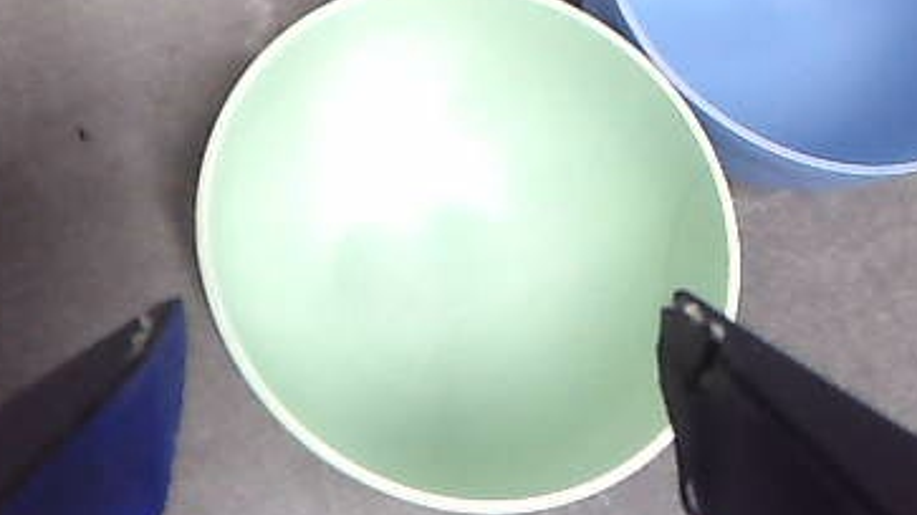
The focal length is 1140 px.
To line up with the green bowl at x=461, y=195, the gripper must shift right.
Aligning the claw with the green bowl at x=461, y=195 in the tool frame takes 0.012 m to the right and 0.090 m down.
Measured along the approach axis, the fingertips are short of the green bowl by 0.229 m.
